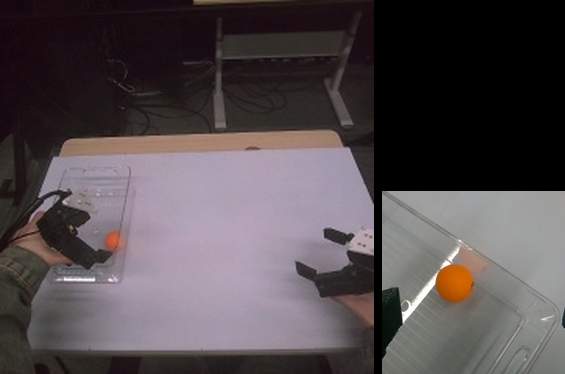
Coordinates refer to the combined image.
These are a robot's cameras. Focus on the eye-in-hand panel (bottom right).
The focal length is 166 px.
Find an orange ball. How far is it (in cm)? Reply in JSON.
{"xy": [454, 282], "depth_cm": 16.4}
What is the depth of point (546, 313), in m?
0.192
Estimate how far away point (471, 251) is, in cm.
21.6
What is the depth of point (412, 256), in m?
0.219
